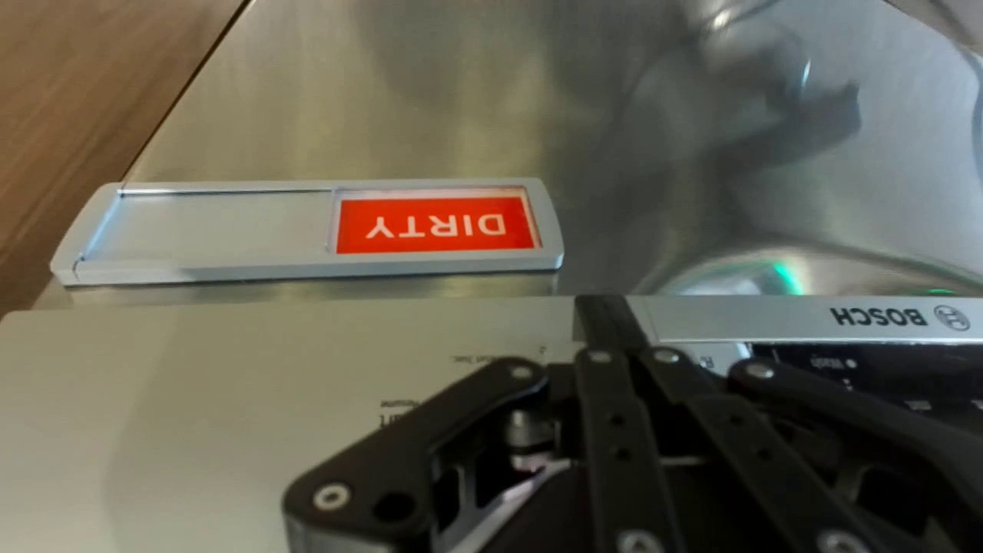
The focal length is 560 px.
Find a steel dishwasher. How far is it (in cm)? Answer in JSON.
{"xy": [461, 93], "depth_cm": 32.5}
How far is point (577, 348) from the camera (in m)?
0.176
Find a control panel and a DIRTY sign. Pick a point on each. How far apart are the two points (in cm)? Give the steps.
Control panel: at (191, 384), depth ≈ 16.4 cm
DIRTY sign: at (208, 230), depth ≈ 20.9 cm
Difference across the image ≈ 5.2 cm
Depth difference = 20.9 - 16.4 = 4.5 cm
Distance = sqrt(difference across the image^2 + depth difference^2) = sqrt(5.2^2 + 4.5^2) = 6.9 cm
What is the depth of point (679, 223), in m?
0.250
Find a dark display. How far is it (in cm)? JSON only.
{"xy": [891, 375], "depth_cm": 18.2}
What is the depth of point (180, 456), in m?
0.149
